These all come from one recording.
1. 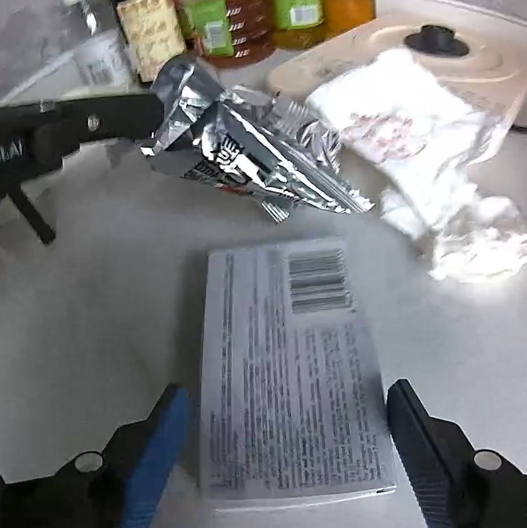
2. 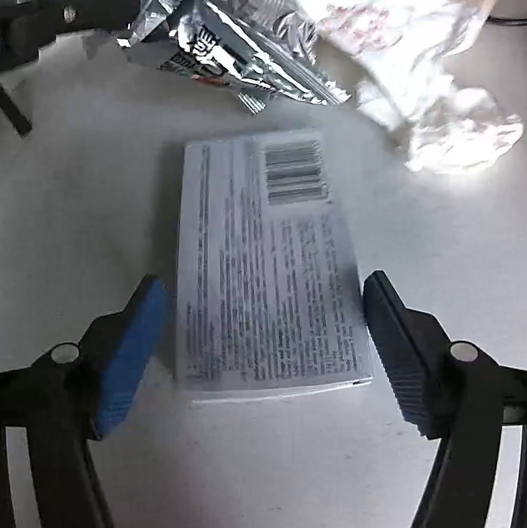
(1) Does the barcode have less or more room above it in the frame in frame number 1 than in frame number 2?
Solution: more
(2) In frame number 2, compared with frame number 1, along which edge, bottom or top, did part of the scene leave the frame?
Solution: top
